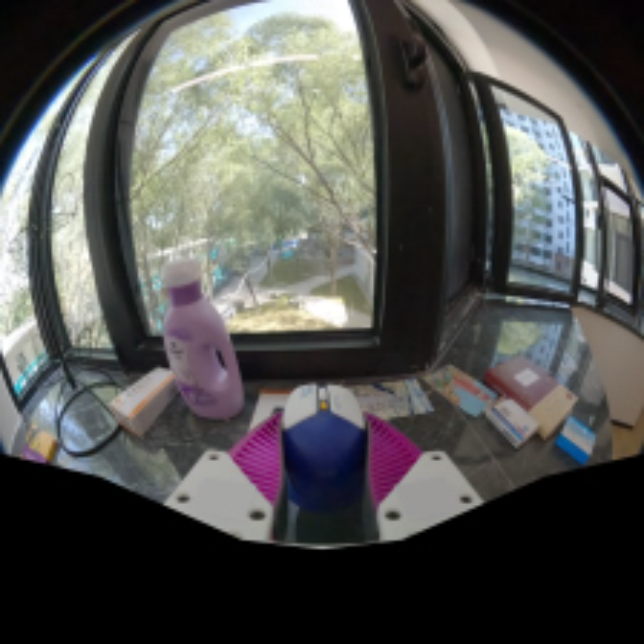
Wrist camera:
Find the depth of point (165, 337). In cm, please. 34.8
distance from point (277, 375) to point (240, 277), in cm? 21.1
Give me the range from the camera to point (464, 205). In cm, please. 73.5
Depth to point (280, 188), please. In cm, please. 41.8
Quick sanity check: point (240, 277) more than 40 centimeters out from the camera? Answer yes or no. yes
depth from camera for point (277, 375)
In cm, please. 49.5
